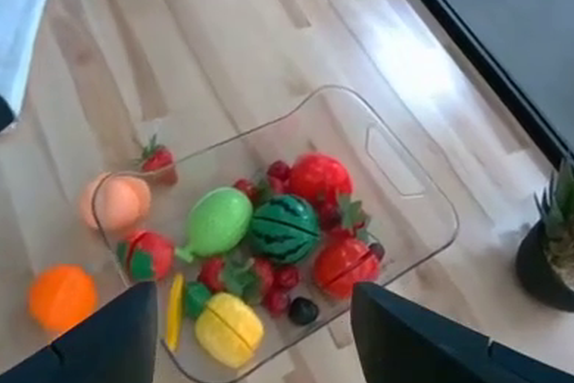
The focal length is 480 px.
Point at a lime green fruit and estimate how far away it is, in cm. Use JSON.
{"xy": [221, 212], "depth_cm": 41.4}
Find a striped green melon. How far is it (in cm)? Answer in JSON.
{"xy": [284, 234], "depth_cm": 40.3}
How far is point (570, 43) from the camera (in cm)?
205.2
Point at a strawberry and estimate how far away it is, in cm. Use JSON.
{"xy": [156, 161], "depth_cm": 45.0}
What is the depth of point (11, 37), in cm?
51.2
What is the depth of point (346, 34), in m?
0.609
